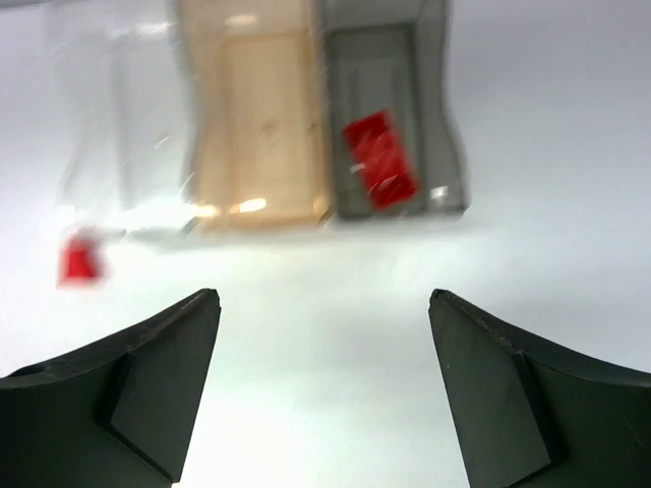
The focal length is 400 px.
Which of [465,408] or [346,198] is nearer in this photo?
[465,408]

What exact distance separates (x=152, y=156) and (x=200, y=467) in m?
0.24

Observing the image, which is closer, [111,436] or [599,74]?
[111,436]

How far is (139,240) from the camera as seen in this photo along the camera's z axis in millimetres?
303

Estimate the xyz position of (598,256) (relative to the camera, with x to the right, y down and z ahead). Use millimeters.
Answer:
(204, 11, 292)

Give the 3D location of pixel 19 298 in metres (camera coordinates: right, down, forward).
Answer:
(-0.233, 0.043, 0.305)

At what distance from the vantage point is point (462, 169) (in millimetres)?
298

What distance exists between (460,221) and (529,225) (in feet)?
0.17

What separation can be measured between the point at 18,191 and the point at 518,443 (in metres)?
0.36

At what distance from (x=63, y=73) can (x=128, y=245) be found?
14.4 cm

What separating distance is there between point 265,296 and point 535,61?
0.27 metres

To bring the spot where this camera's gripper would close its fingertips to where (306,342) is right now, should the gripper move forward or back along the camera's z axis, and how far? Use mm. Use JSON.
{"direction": "forward", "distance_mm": 148}

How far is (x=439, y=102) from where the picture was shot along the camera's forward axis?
0.30 metres

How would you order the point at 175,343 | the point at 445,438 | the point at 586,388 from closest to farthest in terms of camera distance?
the point at 586,388 < the point at 175,343 < the point at 445,438

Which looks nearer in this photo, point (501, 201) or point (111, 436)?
point (111, 436)

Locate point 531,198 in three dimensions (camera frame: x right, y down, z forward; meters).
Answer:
(0.155, -0.032, 0.295)

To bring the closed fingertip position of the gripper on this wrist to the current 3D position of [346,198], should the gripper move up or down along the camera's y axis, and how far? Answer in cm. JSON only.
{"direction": "up", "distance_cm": 5.3}

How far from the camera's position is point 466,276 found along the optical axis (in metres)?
0.29

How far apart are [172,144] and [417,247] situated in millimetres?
201

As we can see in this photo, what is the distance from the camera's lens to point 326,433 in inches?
11.61

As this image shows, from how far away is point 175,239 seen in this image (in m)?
0.30

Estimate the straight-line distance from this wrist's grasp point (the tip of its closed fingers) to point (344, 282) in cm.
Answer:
15.0

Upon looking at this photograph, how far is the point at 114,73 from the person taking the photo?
1.008ft

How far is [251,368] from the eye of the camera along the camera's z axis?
0.978ft

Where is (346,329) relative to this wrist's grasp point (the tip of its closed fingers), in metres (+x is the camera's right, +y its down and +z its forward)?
(0.018, 0.044, 0.148)

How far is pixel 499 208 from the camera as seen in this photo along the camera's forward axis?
0.971ft

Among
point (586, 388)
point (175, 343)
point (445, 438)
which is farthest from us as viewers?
point (445, 438)
